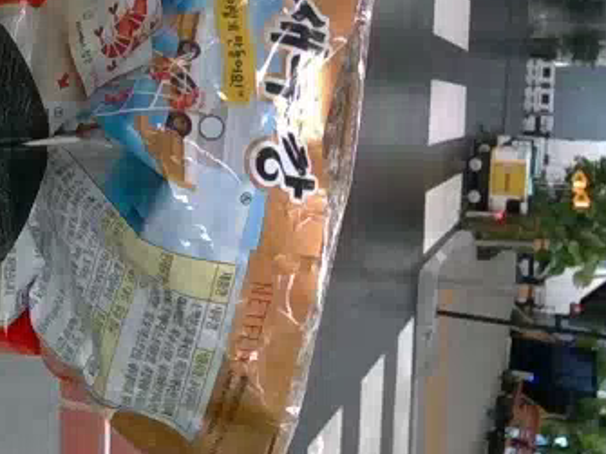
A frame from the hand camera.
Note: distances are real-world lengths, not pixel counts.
how far away is the spot at pixel (603, 373) from the spot at pixel (201, 292)
Answer in a sentence. -> My estimate is 29.5 feet.
how far away is the spot at pixel (530, 373) from the spot at pixel (245, 424)
Answer in a sentence. -> My estimate is 29.4 feet.
how far away is the spot at pixel (587, 18) from the spot at pixel (438, 254)
Answer in a sentence. -> My estimate is 11.4 feet.
At what distance from the camera does the spot at pixel (438, 254) appear? Answer in a sentence. -> It's about 19.0 feet away.
